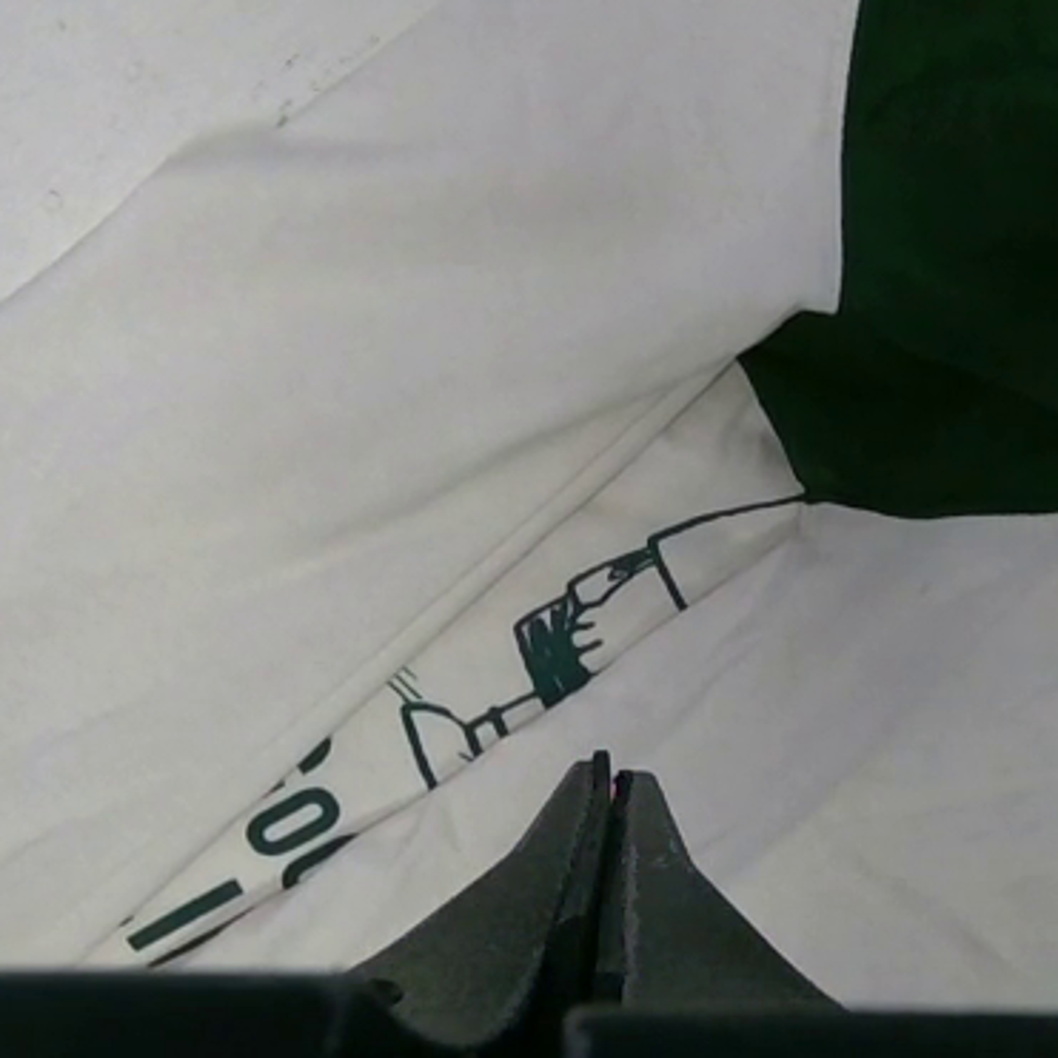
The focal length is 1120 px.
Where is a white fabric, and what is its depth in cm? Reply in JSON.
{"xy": [75, 594], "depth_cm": 24.0}
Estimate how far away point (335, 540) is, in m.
0.238
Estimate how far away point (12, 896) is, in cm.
25.5
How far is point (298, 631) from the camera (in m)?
0.242
